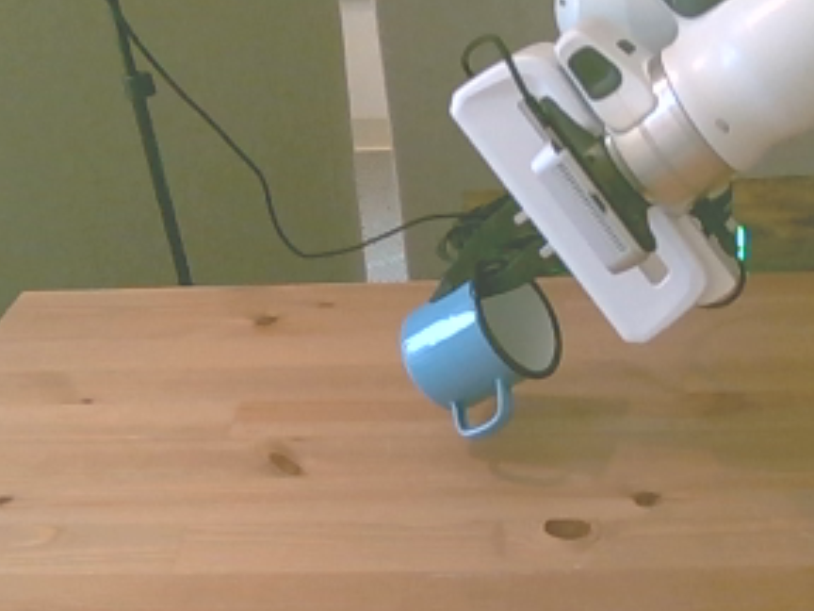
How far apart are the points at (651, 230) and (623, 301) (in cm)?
5.0
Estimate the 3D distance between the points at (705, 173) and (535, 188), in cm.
10.7
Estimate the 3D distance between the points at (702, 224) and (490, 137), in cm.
14.0
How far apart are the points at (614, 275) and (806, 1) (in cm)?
19.8
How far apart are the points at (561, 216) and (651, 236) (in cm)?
5.7
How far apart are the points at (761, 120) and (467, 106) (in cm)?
17.5
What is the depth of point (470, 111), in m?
0.673
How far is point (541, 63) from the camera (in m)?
0.643
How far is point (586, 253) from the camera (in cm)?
69.3
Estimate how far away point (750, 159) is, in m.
0.642
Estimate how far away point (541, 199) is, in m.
0.685
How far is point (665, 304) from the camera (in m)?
0.694
